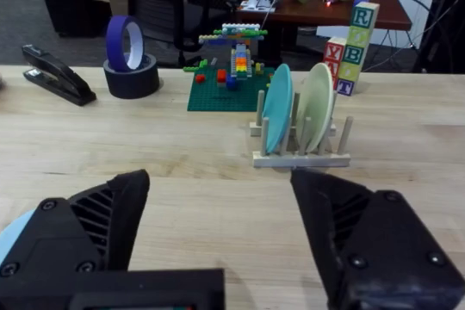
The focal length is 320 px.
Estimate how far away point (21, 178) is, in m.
0.404
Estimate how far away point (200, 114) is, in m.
0.515
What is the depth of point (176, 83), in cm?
60.1
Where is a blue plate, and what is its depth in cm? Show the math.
Location: (276, 111)
Opposite edges: (270, 151), (284, 64)
Apparent size = √((284 - 270)² + (151 - 64)²) = 88 px
Physical size ≈ 11.0 cm
Distance from the camera = focal length × physical size / apparent size = 320 × 11.0 / 88 = 40.0 cm
